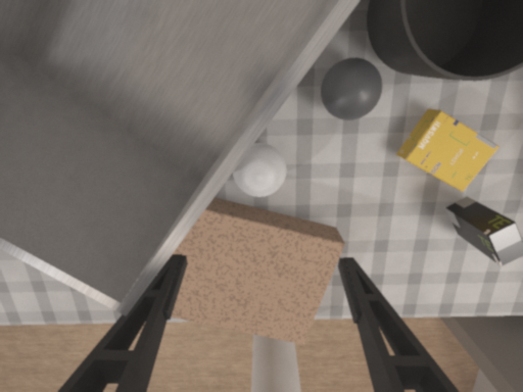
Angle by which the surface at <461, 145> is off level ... 0°
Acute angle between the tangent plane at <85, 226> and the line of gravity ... 0°
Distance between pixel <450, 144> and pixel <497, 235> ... 70 millimeters
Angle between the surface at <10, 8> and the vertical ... 0°
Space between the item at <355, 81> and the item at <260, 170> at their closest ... 44 millimeters
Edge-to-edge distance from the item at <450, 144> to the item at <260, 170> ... 88 millimeters
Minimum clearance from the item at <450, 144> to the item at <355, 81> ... 44 millimeters
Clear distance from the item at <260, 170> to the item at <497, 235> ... 142 millimeters
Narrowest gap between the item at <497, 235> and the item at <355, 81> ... 114 millimeters
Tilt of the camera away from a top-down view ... 20°
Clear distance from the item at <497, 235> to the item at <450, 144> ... 17 millimeters
